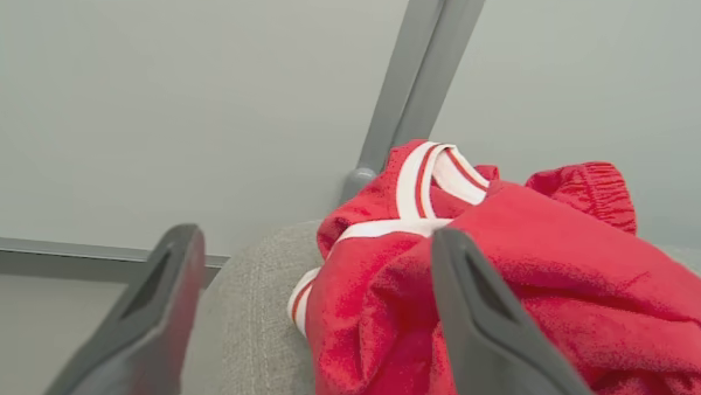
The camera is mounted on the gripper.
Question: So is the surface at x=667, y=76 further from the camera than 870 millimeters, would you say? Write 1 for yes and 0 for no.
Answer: 0

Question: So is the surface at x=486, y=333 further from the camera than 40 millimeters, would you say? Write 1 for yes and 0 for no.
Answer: 1

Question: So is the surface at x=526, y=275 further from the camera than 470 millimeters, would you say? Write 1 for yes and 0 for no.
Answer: 0

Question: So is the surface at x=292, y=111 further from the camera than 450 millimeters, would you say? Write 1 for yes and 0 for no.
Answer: 1

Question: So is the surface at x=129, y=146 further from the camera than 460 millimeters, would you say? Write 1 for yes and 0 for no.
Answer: 1

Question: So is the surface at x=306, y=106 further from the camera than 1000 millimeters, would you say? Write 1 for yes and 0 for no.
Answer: 0

